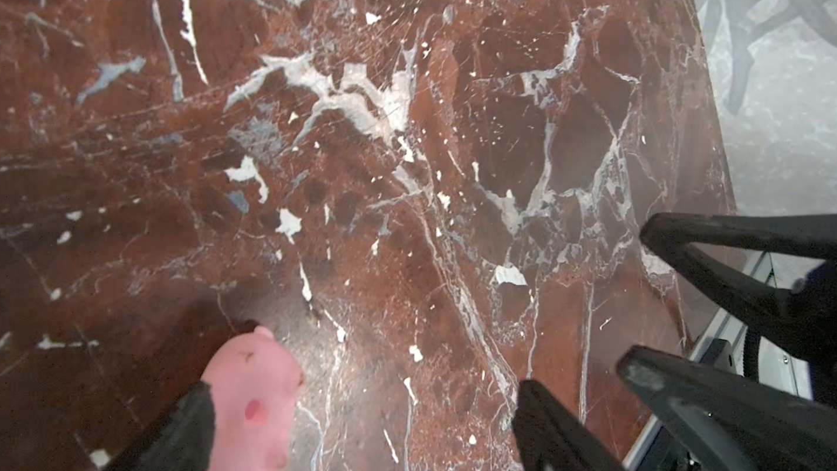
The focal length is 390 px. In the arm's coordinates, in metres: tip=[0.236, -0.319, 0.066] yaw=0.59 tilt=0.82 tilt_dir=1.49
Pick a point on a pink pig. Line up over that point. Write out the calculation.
Pink pig: at (253, 395)
Going straight down, the gripper lands at: (292, 365)
Error right in the picture ≈ -0.012 m
Error up in the picture ≈ -0.005 m
Picture right, in the arm's axes = (cos(yaw), sin(yaw)) = (cos(0.59), sin(0.59)) = (0.831, 0.556)
Picture up, in the arm's axes = (-sin(yaw), cos(yaw)) = (-0.556, 0.831)
Move = error right * picture right + error up * picture up = -0.012 * (0.831, 0.556) + (-0.005) * (-0.556, 0.831) = (-0.007, -0.011) m
Target = tip + move = (0.236, -0.319) + (-0.007, -0.011) = (0.229, -0.330) m
Length of the move = sqrt((-0.007)^2 + (-0.011)^2) = 0.013 m
Lined up to begin with (within 0.02 m)? 0.013 < 0.02, so yes
